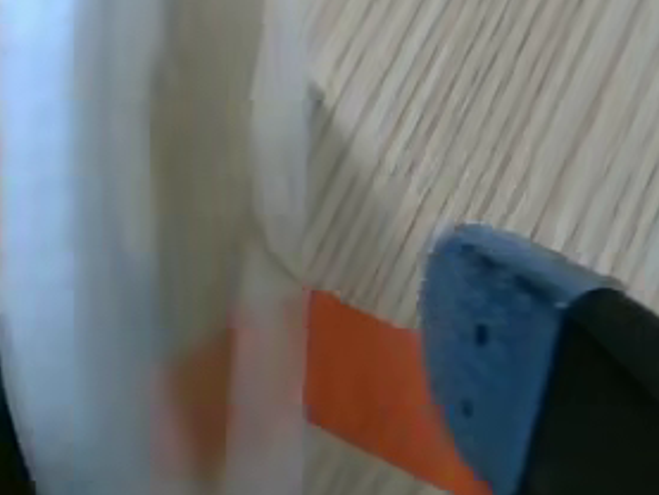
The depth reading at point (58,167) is 7 cm.
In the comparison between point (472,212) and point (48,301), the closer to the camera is point (48,301).
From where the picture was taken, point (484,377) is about 13 cm away.
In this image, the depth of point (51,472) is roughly 8 cm.
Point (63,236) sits 7 cm from the camera.
